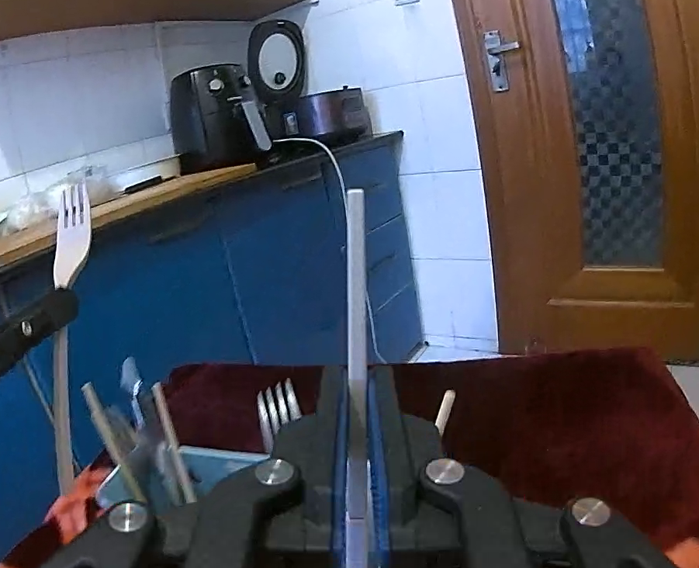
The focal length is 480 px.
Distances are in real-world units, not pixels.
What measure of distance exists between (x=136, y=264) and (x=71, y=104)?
0.664 metres

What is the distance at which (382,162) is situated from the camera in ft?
4.740

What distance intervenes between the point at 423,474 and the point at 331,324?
1203mm

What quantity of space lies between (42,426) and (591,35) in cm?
151.6

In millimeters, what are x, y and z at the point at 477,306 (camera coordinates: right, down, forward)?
(435, 78, 1584)

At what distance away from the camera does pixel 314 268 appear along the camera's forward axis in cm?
121.1

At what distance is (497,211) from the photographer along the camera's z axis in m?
1.382

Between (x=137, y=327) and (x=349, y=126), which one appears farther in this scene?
(x=349, y=126)

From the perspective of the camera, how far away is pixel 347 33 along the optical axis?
143.1 centimetres

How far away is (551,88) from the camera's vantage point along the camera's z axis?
1.149m

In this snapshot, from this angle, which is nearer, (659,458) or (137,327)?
(659,458)

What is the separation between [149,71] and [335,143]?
2.065 ft

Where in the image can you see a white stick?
[356,294]

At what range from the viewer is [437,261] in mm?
1601

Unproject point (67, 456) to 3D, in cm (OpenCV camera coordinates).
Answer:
(-13.9, 8.7, 19.4)

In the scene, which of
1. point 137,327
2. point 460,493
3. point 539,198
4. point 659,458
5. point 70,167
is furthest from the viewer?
point 539,198

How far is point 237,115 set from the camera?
116.6 cm

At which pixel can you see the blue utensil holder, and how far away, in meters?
[203, 468], 0.269 meters

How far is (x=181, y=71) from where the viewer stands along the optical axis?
53.60 inches
